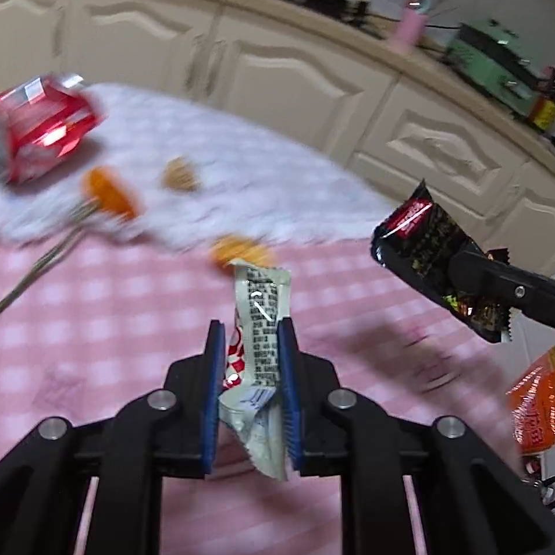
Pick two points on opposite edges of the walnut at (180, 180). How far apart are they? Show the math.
Real size ≈ 2.6 cm
Opposite edges: (171, 160), (185, 192)
Size in pixels = sqrt((185 - 171)^2 + (192 - 160)^2) = 35 px
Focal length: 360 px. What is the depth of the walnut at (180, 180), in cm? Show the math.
Distance = focal length * real size / size in pixels = 360 * 2.6 / 35 = 26.7 cm
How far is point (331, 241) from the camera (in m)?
0.272
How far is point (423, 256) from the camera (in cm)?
15.5
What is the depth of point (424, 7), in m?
0.865
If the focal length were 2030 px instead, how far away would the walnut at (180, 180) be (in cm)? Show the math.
Distance = focal length * real size / size in pixels = 2030 * 2.6 / 35 = 150.8 cm
